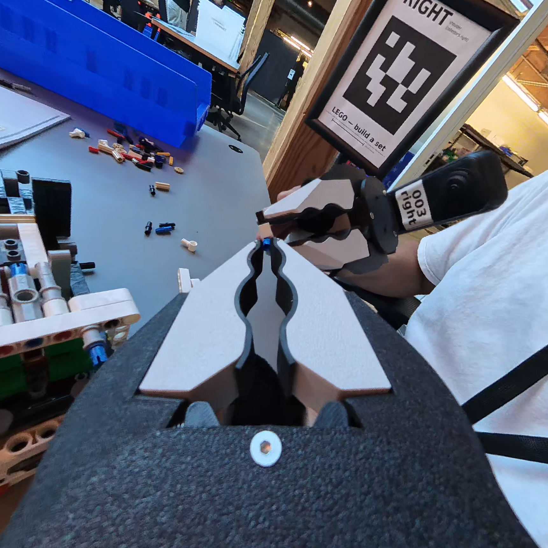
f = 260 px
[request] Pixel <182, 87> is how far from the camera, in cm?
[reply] Close to 36.5 centimeters.
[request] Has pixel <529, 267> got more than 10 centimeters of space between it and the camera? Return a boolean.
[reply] True
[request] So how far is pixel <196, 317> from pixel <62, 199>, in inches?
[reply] They're about 4.8 inches apart.
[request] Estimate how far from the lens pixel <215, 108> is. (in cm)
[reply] The depth is 331.4 centimeters.
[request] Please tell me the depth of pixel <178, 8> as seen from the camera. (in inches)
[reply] Close to 132.0 inches.
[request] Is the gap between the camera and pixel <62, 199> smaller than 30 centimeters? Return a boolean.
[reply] True
